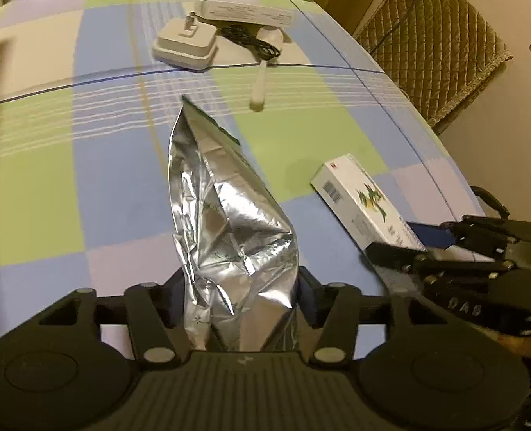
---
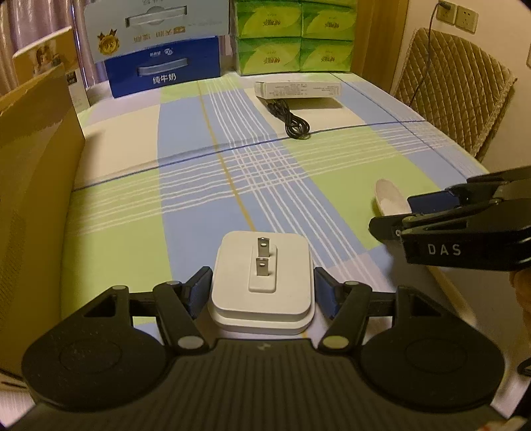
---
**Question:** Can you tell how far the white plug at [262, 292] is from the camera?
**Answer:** 12.5 centimetres

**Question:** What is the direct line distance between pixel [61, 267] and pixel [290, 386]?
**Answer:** 21.8 centimetres

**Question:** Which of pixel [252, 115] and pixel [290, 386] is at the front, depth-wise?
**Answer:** Pixel [290, 386]

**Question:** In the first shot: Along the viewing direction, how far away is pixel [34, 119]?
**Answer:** 18.5 centimetres

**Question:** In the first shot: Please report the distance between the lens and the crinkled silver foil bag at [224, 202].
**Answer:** 13.8 centimetres

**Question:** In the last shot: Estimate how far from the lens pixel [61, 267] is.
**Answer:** 16.0 centimetres

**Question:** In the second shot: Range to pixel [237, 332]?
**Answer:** 12.9 centimetres

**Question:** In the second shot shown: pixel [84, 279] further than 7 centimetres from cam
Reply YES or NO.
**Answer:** YES

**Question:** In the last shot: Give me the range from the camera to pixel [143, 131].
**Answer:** 30.6 centimetres

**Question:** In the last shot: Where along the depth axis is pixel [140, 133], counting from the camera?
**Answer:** 30.0 centimetres

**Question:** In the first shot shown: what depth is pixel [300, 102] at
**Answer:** 30.0 centimetres

